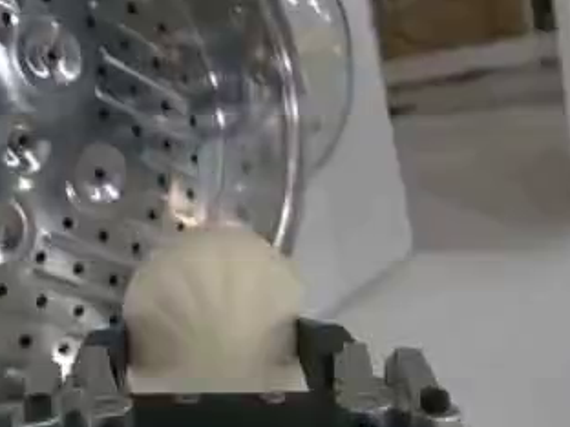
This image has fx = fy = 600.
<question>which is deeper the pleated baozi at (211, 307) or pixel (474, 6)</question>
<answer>Pixel (474, 6).</answer>
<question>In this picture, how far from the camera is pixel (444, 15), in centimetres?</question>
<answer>220.7 centimetres.</answer>
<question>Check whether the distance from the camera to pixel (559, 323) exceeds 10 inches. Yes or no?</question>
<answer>Yes.</answer>
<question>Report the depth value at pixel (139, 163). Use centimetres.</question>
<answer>35.8 centimetres.</answer>
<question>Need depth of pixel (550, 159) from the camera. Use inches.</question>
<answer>44.5 inches.</answer>
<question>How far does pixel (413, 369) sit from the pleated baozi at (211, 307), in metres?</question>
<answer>0.068 metres.</answer>
